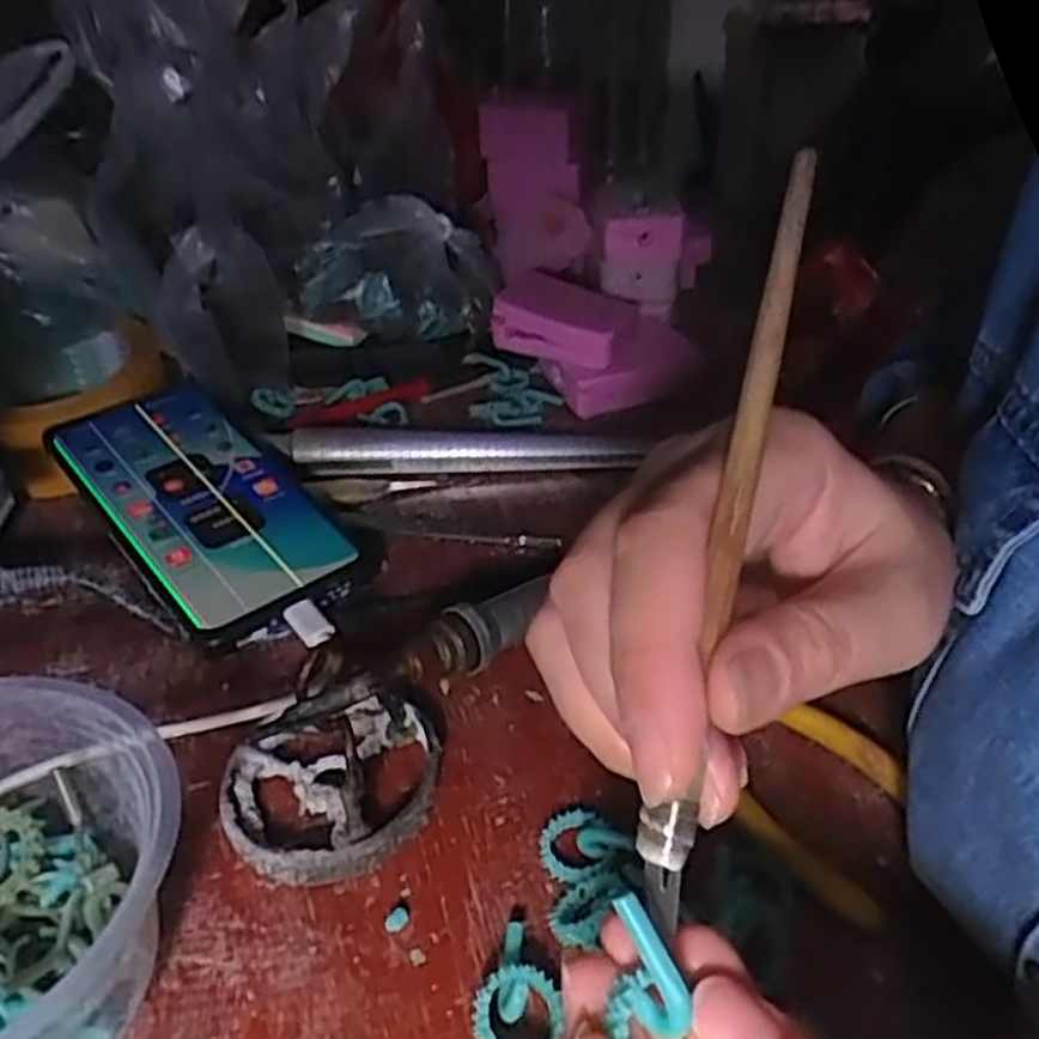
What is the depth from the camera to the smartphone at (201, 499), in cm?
39.3
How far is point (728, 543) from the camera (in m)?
0.17
